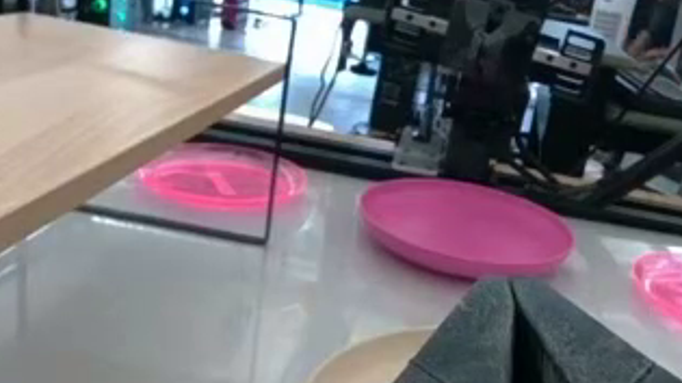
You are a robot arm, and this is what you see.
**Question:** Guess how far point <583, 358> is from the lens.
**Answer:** Looks like 73 mm.

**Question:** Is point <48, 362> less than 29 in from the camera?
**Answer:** yes

